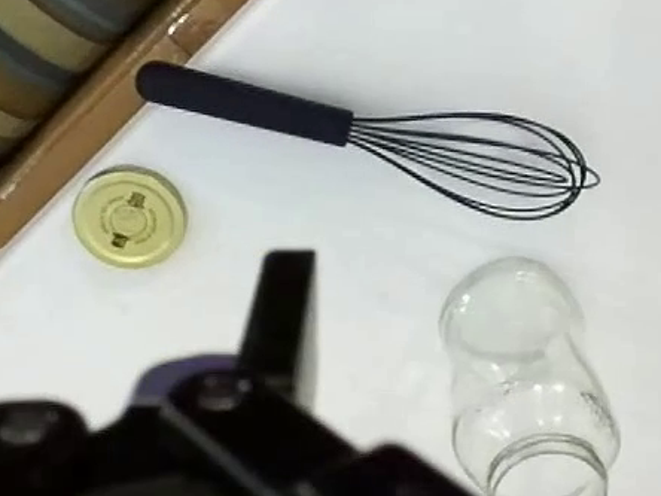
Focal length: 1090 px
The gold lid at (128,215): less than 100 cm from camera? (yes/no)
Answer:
Yes.
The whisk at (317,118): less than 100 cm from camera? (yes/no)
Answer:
Yes.
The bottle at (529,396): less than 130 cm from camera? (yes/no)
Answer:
Yes.
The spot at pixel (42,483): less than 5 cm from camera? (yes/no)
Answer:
No.
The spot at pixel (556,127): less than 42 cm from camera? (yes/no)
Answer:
No.
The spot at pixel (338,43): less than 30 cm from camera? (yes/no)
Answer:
No.
